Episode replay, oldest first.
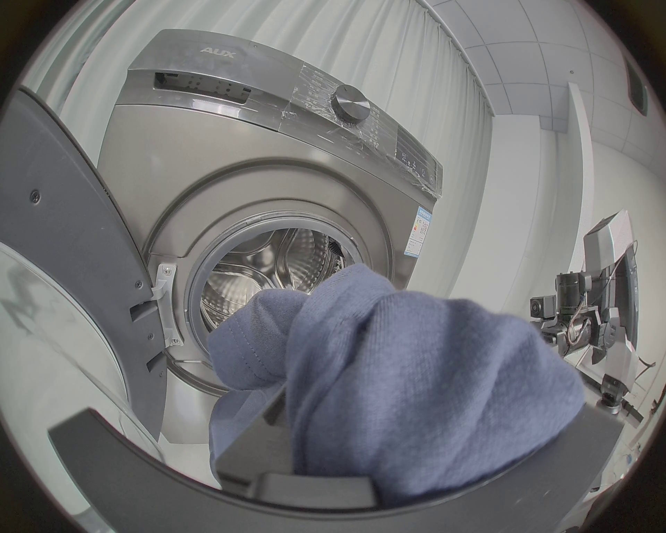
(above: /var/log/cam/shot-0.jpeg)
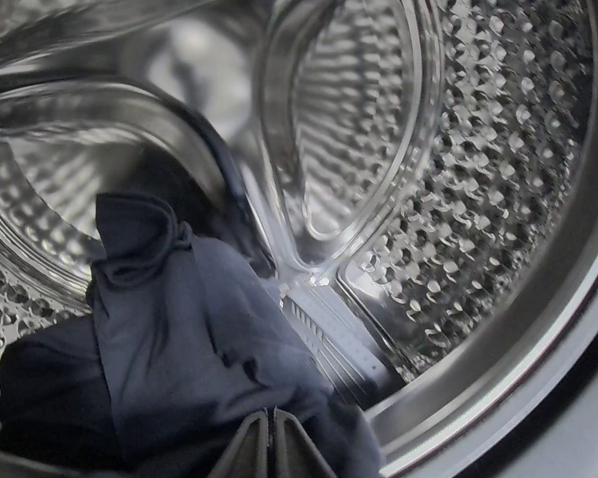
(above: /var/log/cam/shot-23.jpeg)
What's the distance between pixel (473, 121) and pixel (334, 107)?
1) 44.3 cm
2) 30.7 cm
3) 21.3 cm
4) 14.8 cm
4)
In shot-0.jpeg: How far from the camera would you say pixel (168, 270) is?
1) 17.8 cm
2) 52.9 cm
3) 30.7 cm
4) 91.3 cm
1)
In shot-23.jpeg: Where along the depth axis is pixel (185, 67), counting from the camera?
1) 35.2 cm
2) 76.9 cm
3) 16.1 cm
3)
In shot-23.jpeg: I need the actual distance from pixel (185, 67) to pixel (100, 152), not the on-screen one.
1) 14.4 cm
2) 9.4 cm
2)
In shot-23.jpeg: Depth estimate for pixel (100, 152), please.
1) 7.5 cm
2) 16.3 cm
2)
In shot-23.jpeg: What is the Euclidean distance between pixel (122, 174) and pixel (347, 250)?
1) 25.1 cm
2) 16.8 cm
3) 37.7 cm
1)
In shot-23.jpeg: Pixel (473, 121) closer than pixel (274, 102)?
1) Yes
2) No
2)
